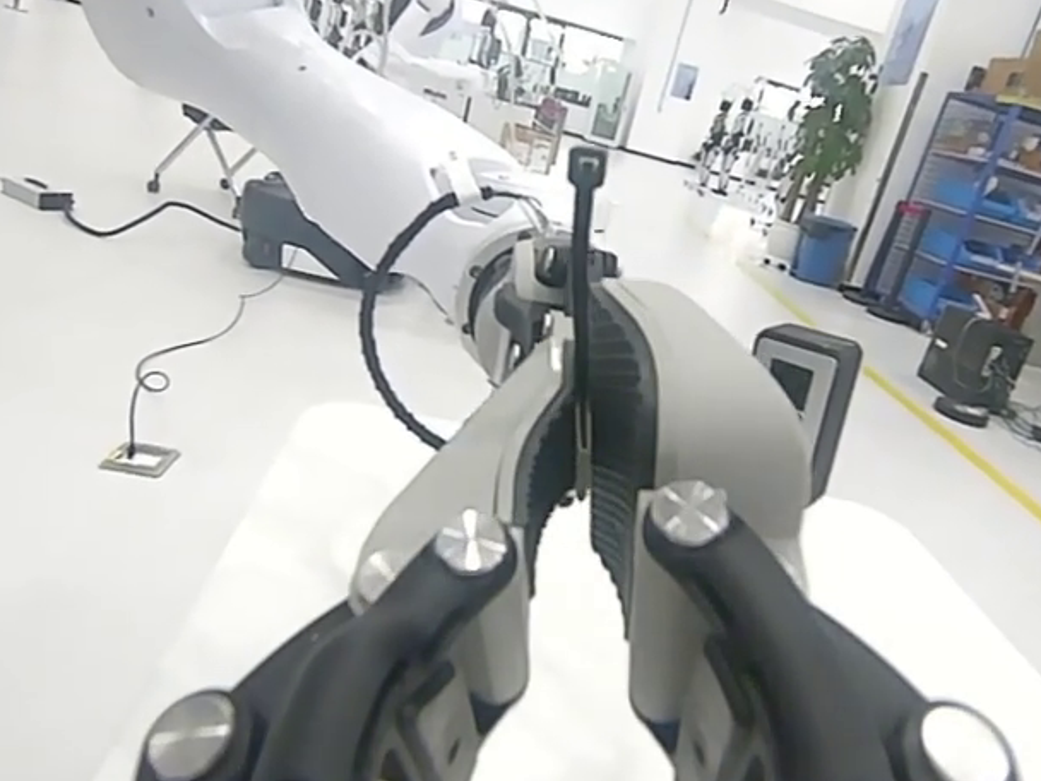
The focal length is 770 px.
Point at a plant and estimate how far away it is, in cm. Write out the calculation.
Pixel: (843, 72)
Edges: (817, 201), (850, 38)
Apparent size = sqrt((850 - 817)^2 + (201 - 38)^2) = 166 px
Physical size: about 117.1 cm
Depth = focal length * physical size / apparent size = 770 * 117.1 / 166 = 543.2 cm
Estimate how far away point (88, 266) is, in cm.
254.3
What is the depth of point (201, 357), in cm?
218.2
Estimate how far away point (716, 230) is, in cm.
593.8
